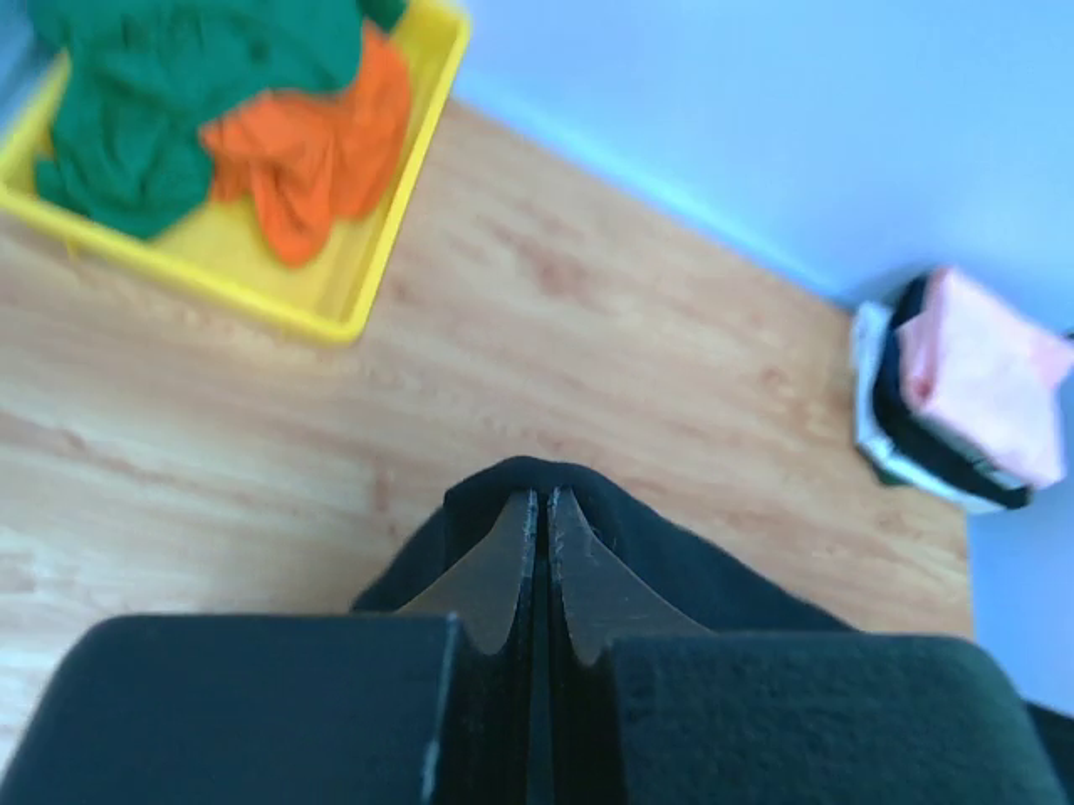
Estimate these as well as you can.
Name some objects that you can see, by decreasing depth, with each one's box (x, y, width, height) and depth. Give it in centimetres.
1. pink folded cloth: [898, 267, 176, 221]; 75.5 cm
2. orange cloth: [200, 22, 211, 245]; 52.2 cm
3. yellow plastic bin: [0, 0, 470, 344]; 51.2 cm
4. green cloth: [30, 0, 332, 238]; 45.2 cm

